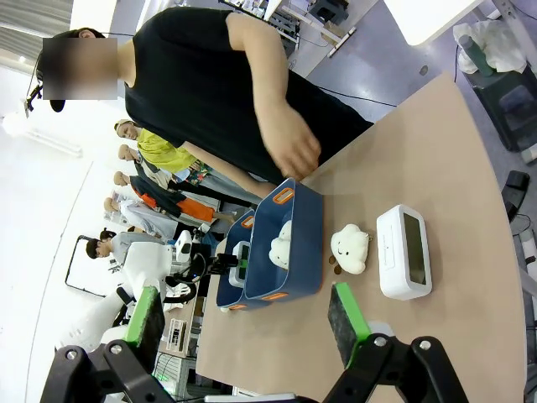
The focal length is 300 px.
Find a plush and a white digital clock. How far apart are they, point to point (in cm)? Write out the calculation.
Plush: at (349, 243), depth ≈ 55.2 cm
White digital clock: at (401, 235), depth ≈ 41.2 cm
Difference in the image plane ≈ 5.0 cm
Depth difference = 55.2 - 41.2 = 14.0 cm
Distance = sqrt(difference in the image plane^2 + depth difference^2) = sqrt(5.0^2 + 14.0^2) = 14.9 cm
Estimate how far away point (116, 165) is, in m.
5.509
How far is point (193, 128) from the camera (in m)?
0.814
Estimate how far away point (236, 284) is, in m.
0.869
